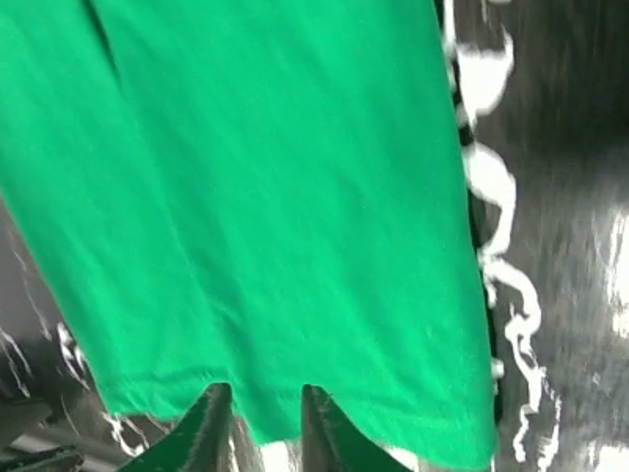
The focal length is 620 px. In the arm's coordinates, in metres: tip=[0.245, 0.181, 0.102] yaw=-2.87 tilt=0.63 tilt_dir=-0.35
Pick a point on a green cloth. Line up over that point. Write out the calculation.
Green cloth: pixel (210, 121)
Going straight down, the gripper lands at: (391, 266)
Error right in the picture ≈ -0.070 m
Error up in the picture ≈ 0.041 m
Picture right, in the arm's axes = (cos(yaw), sin(yaw)) = (cos(-2.87), sin(-2.87)) = (-0.963, -0.268)
Picture up, in the arm's axes = (-sin(yaw), cos(yaw)) = (0.268, -0.963)
Move = error right * picture right + error up * picture up = -0.070 * (-0.963, -0.268) + 0.041 * (0.268, -0.963) = (0.078, -0.021) m
Target = tip + move = (0.245, 0.181) + (0.078, -0.021) = (0.323, 0.160) m
Distance to move = sqrt(0.078^2 + (-0.021)^2) = 0.081 m
Lined up before the move (within 0.02 m)? 0.081 >= 0.02, so no
